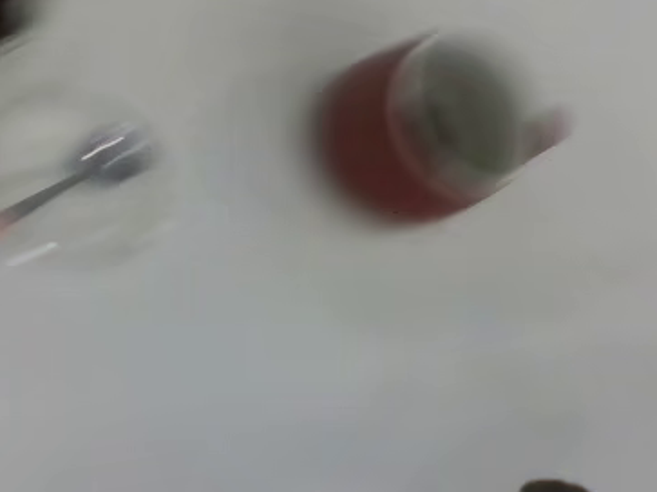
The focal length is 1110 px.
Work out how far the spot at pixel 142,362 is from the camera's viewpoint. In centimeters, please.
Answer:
approx. 51.8 centimeters
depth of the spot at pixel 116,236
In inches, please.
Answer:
approx. 20.5 inches
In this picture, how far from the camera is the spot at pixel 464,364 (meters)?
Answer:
approx. 0.604 meters
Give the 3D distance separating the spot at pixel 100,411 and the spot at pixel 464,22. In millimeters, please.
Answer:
approx. 308 millimeters
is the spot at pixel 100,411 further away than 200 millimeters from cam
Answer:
yes
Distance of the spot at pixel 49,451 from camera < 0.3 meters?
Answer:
no
